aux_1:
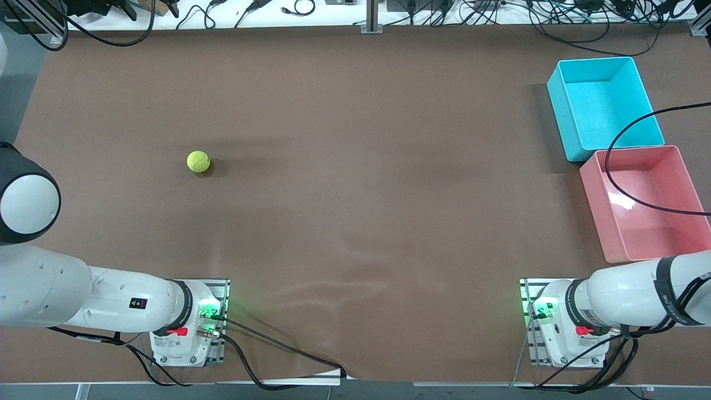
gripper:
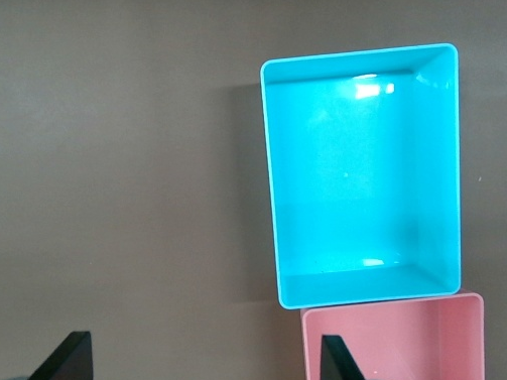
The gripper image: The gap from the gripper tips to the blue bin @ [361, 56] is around 43 centimeters.
